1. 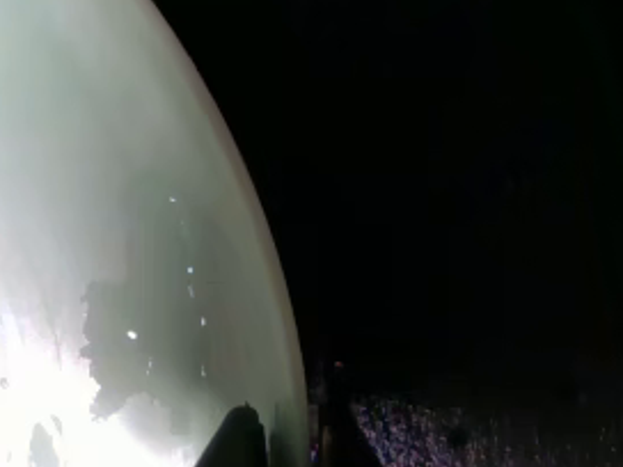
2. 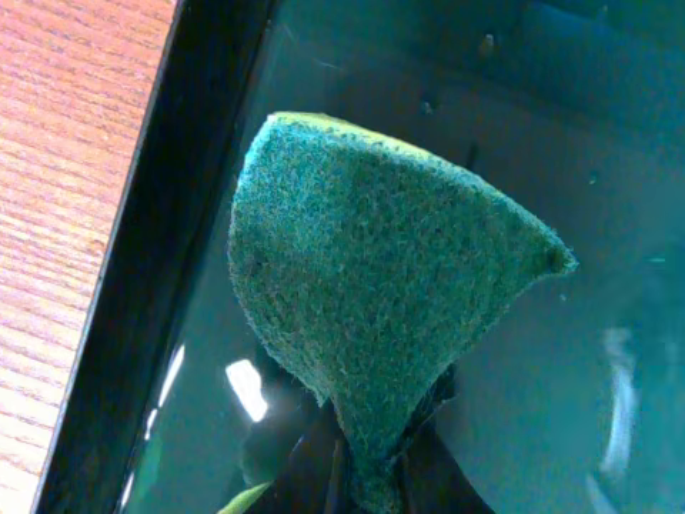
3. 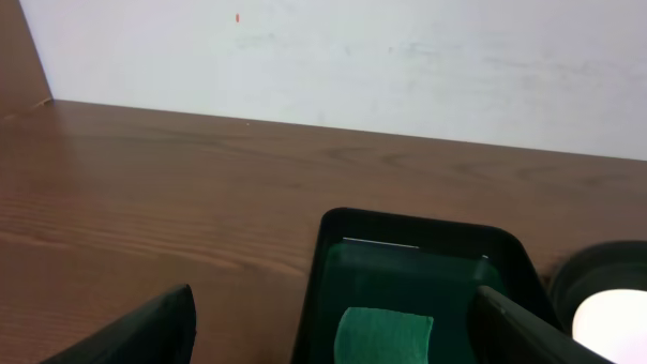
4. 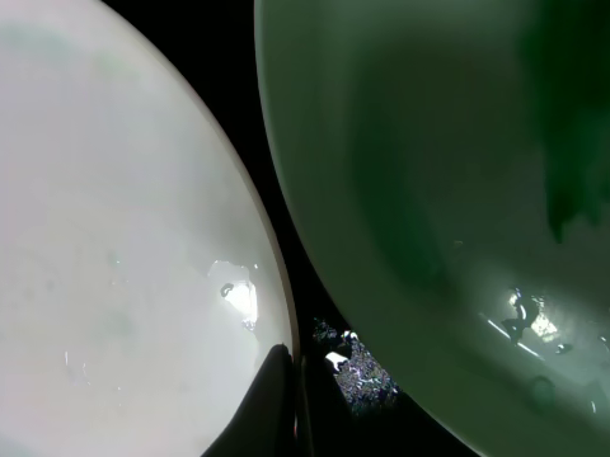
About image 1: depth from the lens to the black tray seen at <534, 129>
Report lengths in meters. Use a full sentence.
The black tray seen at <534, 129> has a depth from the camera of 0.100 meters.
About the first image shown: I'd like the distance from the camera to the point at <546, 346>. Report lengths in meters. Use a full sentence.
The distance from the camera to the point at <546, 346> is 0.106 meters.
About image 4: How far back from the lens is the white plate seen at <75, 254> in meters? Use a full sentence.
The z-distance from the camera to the white plate seen at <75, 254> is 0.118 meters.
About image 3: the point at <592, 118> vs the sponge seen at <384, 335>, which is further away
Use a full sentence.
Given the point at <592, 118> and the sponge seen at <384, 335>, the farther one from the lens is the point at <592, 118>.
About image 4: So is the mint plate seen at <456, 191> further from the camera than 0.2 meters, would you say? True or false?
False.
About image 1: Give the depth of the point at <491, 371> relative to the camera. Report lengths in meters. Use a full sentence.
The distance from the camera to the point at <491, 371> is 0.106 meters.
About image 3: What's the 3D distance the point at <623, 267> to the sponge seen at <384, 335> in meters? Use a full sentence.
In the real scene, the point at <623, 267> and the sponge seen at <384, 335> are separated by 0.271 meters, point to point.
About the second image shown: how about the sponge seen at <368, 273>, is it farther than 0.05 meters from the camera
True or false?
True.
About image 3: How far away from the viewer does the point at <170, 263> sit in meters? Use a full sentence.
In camera coordinates, the point at <170, 263> has a depth of 0.322 meters.
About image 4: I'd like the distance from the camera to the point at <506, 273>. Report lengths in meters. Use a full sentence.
Measured from the camera, the point at <506, 273> is 0.089 meters away.
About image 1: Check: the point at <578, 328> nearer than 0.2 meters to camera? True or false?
True.
